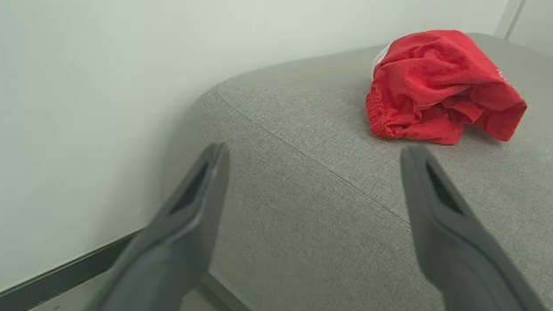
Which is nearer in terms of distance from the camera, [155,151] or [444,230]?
[444,230]

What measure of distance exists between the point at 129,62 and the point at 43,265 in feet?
0.986

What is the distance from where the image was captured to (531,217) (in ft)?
1.342

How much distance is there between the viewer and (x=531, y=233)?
15.48 inches

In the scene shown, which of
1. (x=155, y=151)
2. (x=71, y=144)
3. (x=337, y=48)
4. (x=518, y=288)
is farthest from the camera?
(x=337, y=48)

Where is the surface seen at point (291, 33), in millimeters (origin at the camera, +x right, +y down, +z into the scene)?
(28, -206, 715)

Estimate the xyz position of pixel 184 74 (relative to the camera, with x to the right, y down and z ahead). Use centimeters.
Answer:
(-12.4, -11.2, 59.7)

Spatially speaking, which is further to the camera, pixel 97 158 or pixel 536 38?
pixel 536 38

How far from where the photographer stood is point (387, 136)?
46.1 cm

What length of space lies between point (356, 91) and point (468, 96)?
149 millimetres

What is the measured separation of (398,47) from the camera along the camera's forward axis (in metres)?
0.501

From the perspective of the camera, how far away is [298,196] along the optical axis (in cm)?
45.2

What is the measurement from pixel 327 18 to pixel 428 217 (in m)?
0.724

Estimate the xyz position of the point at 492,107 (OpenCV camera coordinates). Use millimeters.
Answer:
(244, -54, 453)

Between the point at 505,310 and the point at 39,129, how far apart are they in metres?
0.517

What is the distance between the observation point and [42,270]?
598 mm

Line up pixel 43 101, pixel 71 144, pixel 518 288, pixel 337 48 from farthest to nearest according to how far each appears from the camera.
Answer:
pixel 337 48 > pixel 71 144 > pixel 43 101 > pixel 518 288

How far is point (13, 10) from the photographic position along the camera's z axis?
0.405 m

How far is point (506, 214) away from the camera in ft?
1.335

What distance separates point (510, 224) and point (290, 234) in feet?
0.737

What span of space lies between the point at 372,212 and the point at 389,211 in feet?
0.057

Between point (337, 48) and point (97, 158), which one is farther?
point (337, 48)

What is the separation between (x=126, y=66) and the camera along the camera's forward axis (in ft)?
1.721
